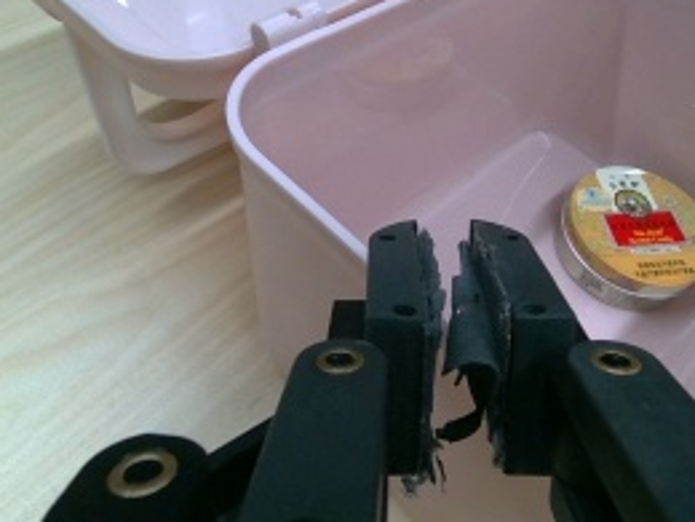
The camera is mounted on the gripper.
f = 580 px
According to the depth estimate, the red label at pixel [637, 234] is 256 mm from the camera.
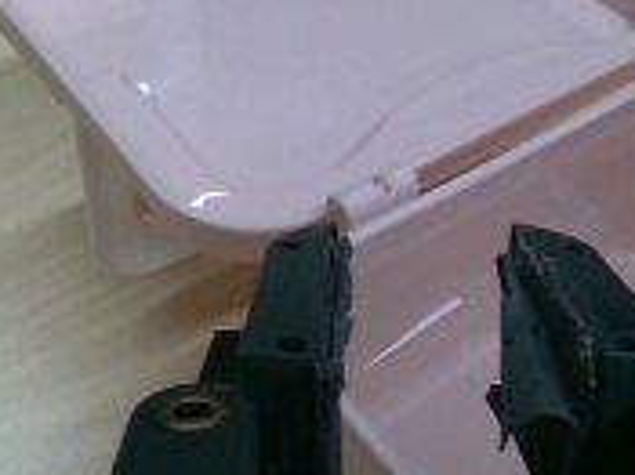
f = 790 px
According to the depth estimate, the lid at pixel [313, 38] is 261 mm from the camera.
